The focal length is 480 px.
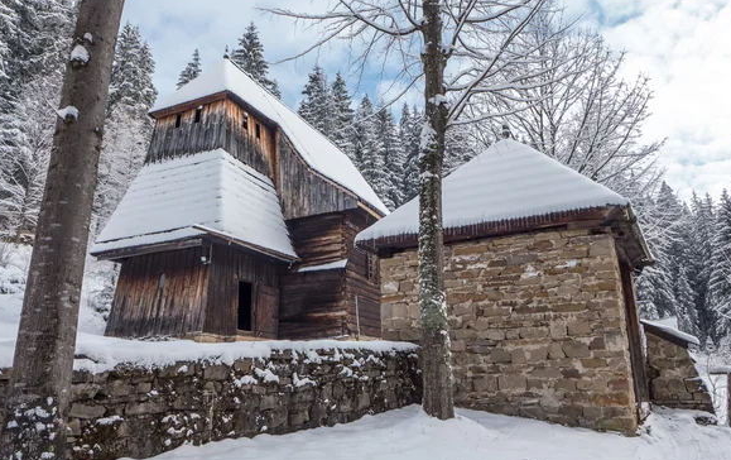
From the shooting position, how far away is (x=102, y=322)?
63.7ft

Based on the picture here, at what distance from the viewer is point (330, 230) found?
15990 millimetres

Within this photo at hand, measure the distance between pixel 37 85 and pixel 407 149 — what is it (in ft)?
80.9

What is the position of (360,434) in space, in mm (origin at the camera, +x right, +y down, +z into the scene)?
(-58, 2323, 5493)

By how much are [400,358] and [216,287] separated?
702 centimetres

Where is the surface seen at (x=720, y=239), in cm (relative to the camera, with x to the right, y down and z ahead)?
(2476, 66, 3392)

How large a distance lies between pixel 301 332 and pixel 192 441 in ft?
36.0

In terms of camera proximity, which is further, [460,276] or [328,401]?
[460,276]

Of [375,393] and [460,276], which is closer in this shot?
[375,393]

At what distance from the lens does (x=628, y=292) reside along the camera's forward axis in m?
10.1

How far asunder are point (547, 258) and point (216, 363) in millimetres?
5273

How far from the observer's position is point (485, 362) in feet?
25.2

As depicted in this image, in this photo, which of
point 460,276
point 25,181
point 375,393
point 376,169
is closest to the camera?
point 375,393

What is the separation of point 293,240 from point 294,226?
0.53 m

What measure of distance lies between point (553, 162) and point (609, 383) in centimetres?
382

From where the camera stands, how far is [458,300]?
809 centimetres

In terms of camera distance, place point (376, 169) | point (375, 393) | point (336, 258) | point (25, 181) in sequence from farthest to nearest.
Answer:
1. point (376, 169)
2. point (25, 181)
3. point (336, 258)
4. point (375, 393)

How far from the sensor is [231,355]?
4892 mm

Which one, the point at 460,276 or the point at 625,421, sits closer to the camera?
the point at 625,421

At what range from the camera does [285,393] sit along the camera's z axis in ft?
17.9

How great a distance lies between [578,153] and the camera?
16.1 metres

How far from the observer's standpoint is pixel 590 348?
7.05 meters

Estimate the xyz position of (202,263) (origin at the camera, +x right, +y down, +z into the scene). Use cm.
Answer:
(-439, 90, 1295)
